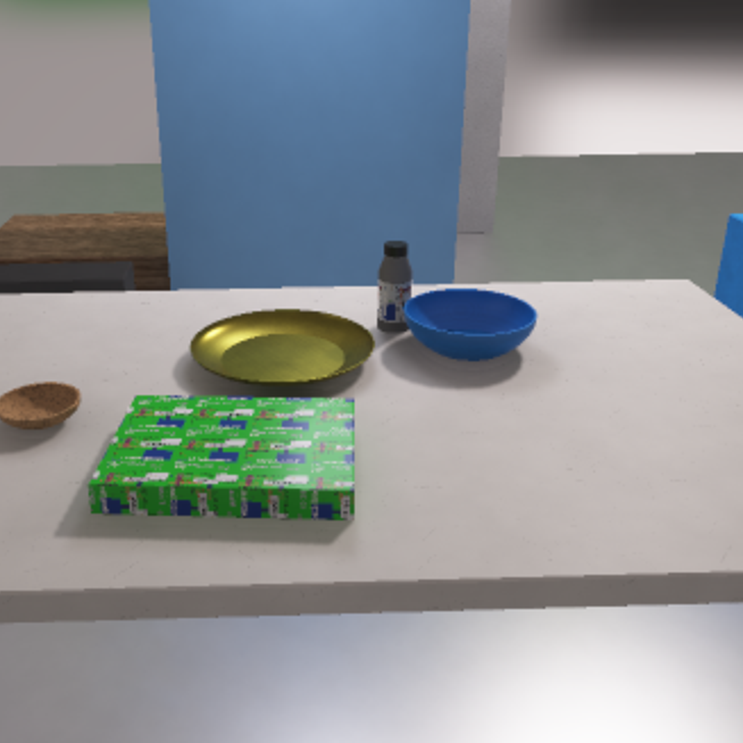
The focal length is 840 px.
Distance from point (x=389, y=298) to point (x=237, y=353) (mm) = 205
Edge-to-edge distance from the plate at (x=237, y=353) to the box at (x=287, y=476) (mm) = 50
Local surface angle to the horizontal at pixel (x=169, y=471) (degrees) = 0
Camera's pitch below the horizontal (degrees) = 25
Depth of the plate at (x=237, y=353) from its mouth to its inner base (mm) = 20
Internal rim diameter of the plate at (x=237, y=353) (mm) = 215
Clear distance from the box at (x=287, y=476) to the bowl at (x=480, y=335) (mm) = 171
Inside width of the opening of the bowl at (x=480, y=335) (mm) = 152
